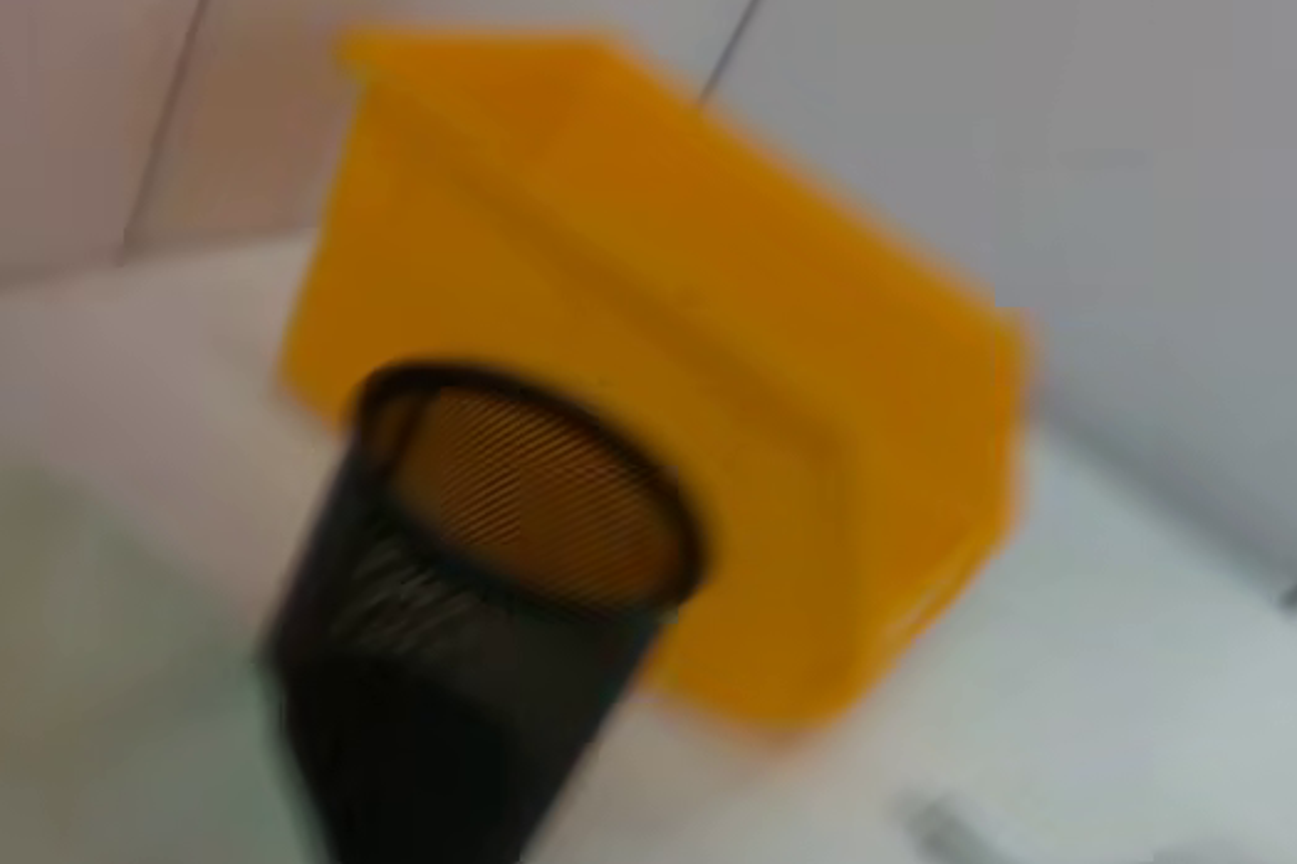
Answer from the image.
[request] Figure out whether the pen holder or the bin is nearer the camera. Answer in JSON.
[reply] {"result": "pen holder"}
[request] What's the real length of the pen holder, longest dimension? Answer in centimetres. Round it. Answer in JSON.
[reply] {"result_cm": 11}
[request] What's the actual width across the pen holder? Answer in centimetres. Round it. Answer in JSON.
[reply] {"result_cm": 8}
